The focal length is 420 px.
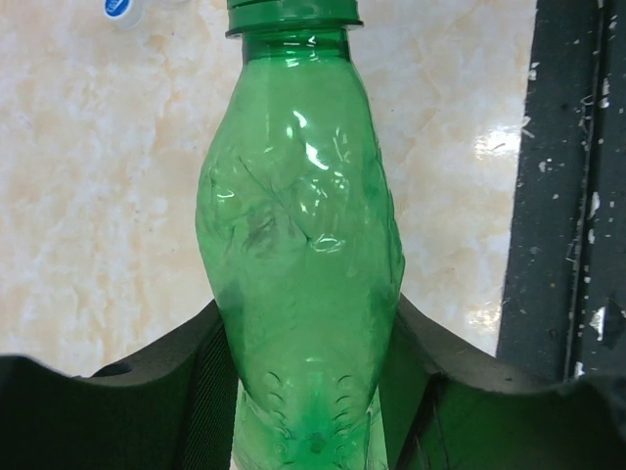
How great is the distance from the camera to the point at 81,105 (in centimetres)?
35.6

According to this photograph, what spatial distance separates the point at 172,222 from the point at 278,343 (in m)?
0.240

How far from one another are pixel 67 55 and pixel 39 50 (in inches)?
1.38

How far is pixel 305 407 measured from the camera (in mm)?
105

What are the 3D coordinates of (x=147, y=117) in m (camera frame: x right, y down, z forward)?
(-0.132, -0.093, 0.334)

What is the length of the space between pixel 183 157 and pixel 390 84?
0.160 meters

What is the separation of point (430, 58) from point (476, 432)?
26.1cm

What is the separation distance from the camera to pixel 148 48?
34.2 cm

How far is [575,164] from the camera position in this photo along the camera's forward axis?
244 mm

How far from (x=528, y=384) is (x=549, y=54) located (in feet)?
0.838

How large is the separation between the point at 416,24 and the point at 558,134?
0.375 ft

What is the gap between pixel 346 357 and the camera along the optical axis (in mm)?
102

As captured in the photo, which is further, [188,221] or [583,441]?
[188,221]

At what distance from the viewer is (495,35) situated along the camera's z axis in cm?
26.3

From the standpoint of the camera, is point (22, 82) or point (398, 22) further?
point (22, 82)

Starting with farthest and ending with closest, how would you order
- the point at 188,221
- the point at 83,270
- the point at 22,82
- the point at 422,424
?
1. the point at 22,82
2. the point at 83,270
3. the point at 188,221
4. the point at 422,424

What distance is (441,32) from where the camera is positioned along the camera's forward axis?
273mm

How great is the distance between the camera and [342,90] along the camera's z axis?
9.4 centimetres

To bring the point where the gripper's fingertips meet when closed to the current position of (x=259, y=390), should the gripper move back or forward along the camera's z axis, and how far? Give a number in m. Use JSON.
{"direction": "back", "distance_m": 0.043}

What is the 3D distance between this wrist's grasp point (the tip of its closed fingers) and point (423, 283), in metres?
0.129

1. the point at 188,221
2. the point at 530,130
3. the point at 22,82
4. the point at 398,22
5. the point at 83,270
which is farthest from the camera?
the point at 22,82

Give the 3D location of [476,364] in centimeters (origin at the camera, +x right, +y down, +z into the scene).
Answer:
(3.1, 2.4, 7.9)

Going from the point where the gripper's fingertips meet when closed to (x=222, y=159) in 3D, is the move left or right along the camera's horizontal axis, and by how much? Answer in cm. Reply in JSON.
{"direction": "left", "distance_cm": 2.1}

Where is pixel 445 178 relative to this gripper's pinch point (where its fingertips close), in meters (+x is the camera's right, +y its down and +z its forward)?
(0.082, -0.054, 0.113)

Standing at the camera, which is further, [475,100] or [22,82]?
[22,82]

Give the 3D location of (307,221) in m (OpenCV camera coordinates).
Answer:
(-0.001, -0.003, 0.092)

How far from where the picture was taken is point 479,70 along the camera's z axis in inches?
10.36
